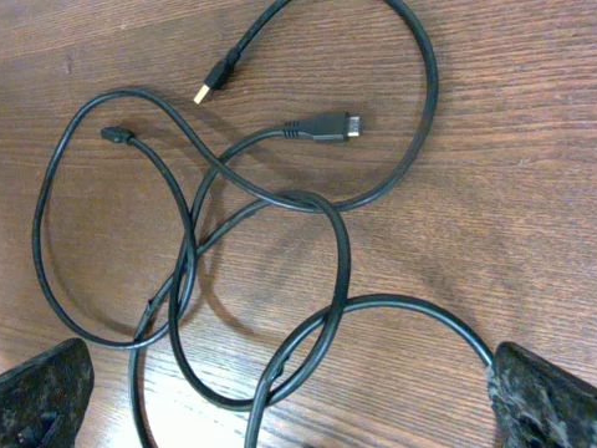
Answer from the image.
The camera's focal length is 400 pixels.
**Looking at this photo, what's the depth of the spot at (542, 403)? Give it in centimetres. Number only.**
7.7

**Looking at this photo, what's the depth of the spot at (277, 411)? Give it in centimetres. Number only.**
23.2

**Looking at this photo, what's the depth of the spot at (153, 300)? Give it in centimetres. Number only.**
27.5

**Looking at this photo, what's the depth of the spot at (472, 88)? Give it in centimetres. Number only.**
19.2

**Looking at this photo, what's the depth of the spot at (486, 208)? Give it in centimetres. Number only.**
18.8

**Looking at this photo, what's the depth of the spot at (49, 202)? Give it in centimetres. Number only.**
34.1

